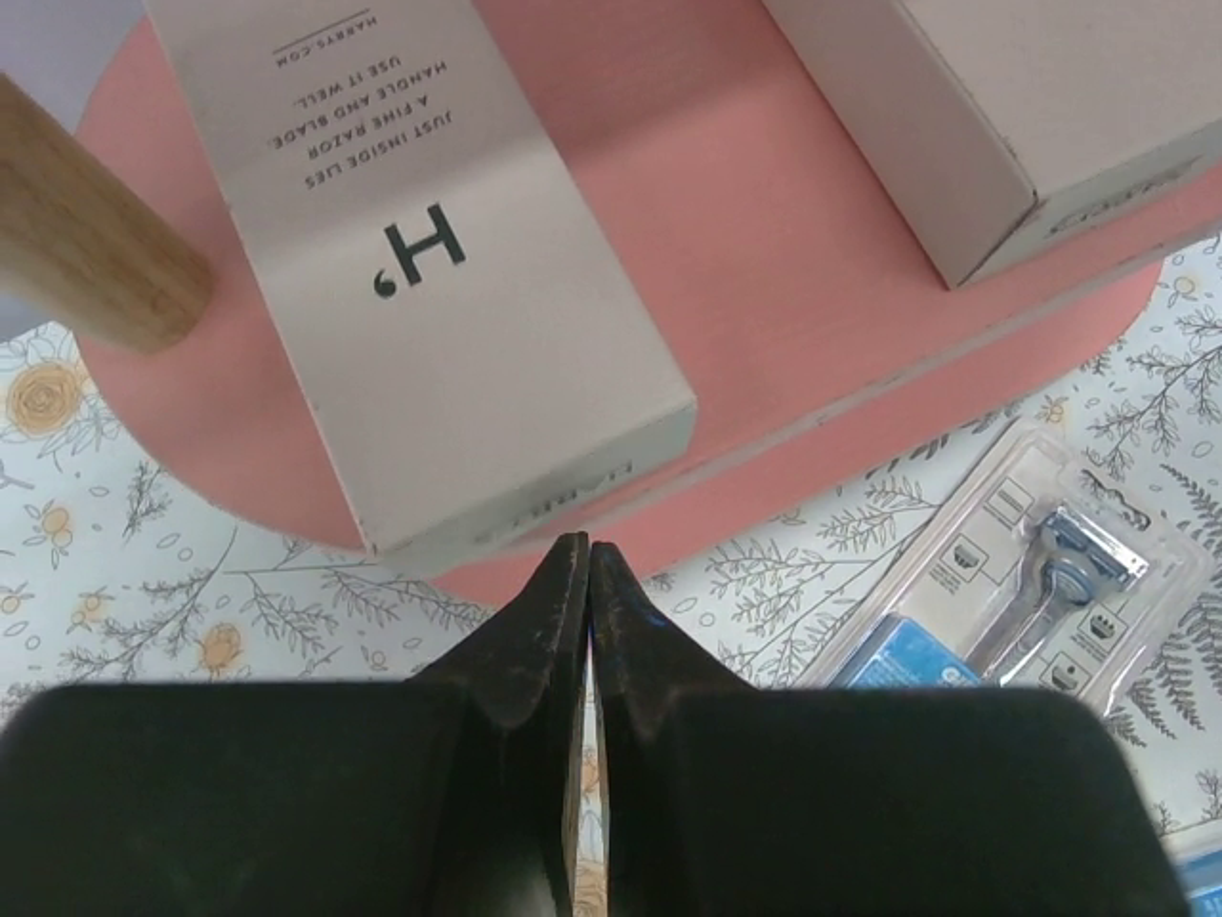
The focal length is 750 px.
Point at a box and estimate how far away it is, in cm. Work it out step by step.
Pixel: (489, 377)
Edge pixels: (266, 298), (568, 174)
Size in pixels = sqrt((568 - 266)^2 + (298 - 174)^2) = 326 px
True size ≈ 5.5 cm
Distance from the camera = focal length * true size / size in pixels = 750 * 5.5 / 326 = 12.7 cm
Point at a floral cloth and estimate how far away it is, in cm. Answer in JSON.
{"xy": [128, 581], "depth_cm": 34.8}
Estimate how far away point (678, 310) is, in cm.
15.6
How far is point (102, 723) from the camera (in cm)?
3.3
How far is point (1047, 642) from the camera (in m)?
0.317
